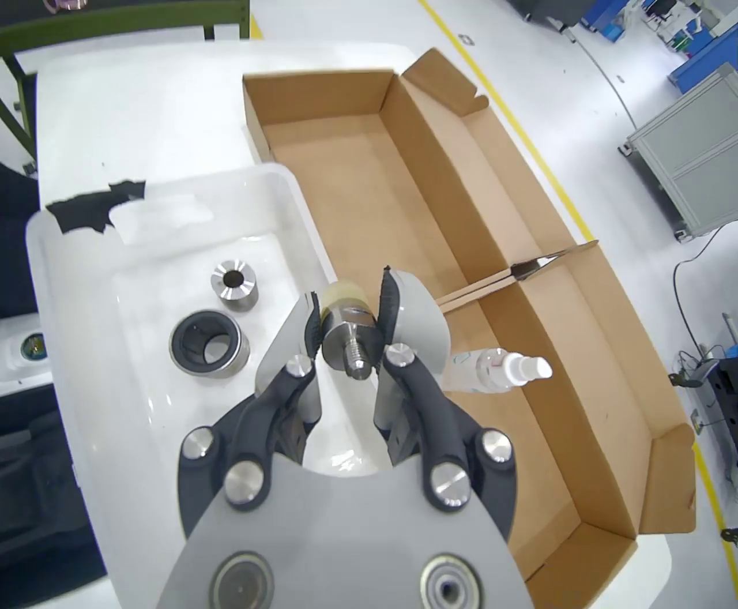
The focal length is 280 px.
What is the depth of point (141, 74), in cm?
34.2
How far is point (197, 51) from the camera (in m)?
0.377
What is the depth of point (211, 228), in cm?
27.5
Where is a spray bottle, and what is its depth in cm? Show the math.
Location: (488, 371)
Opposite edges: (496, 348), (496, 392)
Size in the image = 392 - 348 = 44 px
Real size ≈ 3.8 cm
Distance from the camera = focal length * real size / size in the image = 280 * 3.8 / 44 = 24.2 cm
